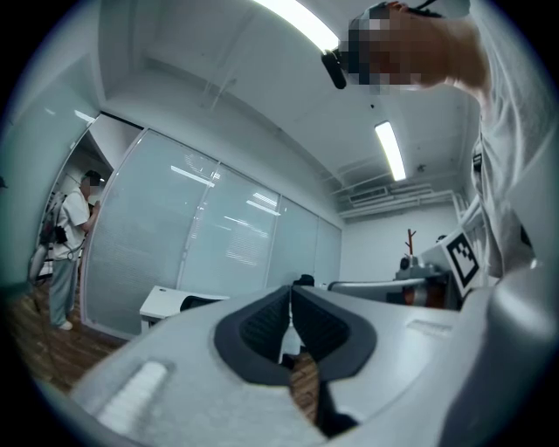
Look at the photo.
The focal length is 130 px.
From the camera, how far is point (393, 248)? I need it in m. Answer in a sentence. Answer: The camera sees point (393, 248) at a depth of 2.668 m.
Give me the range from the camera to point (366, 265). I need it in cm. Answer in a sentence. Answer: The camera is separated from point (366, 265) by 303.5 cm.
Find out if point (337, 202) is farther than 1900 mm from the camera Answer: yep
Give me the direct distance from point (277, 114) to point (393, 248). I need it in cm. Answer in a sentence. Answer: Going straight from point (277, 114) to point (393, 248) covers 393.1 cm.
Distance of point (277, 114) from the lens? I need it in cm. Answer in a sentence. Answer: The distance between the lens and point (277, 114) is 201.2 cm.
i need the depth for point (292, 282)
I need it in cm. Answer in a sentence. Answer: The distance from the camera to point (292, 282) is 237.8 cm.
